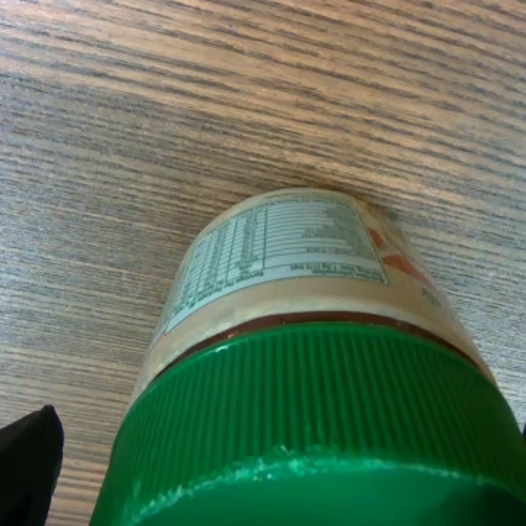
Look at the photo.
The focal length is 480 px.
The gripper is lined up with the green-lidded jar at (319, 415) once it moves 4 mm right and 33 mm up.
